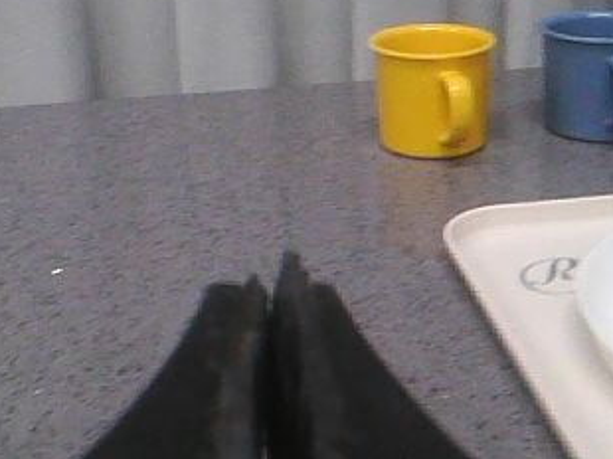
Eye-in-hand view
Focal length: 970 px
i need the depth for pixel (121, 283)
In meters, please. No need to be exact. 0.46m or so.
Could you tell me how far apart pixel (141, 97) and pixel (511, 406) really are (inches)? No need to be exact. About 18in, straight-line.
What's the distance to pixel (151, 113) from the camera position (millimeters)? Estimated at 707mm.
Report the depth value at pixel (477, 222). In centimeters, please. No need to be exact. Roughly 49cm from the viewpoint.
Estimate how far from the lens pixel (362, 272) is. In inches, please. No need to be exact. Roughly 18in from the viewpoint.
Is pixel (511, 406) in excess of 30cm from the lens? yes
